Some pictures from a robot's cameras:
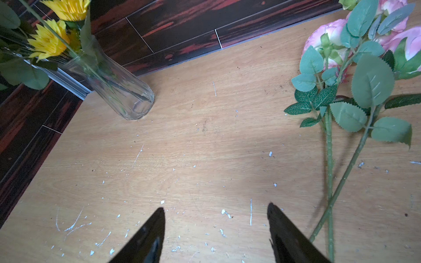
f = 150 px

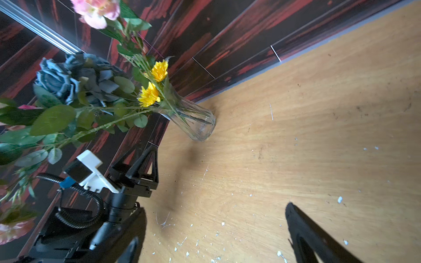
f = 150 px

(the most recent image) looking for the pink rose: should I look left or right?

left

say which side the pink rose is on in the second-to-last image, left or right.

right

